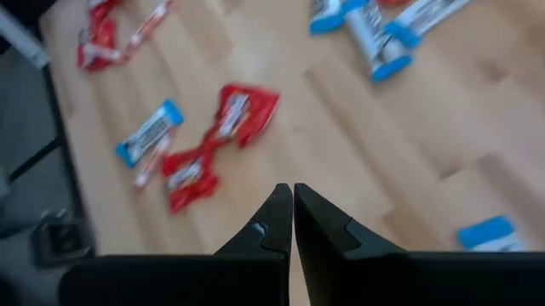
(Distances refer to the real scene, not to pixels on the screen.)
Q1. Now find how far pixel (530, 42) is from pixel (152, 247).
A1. 398 mm.

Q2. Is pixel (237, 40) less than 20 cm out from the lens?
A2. No.

